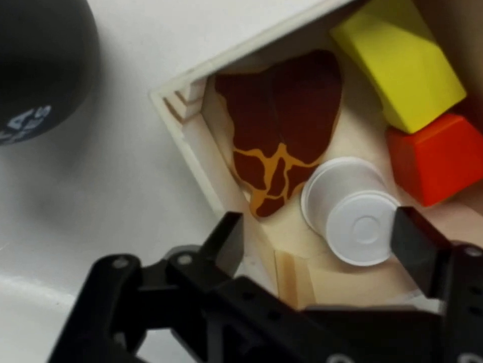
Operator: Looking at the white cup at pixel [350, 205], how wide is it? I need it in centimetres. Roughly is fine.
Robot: 4 centimetres.
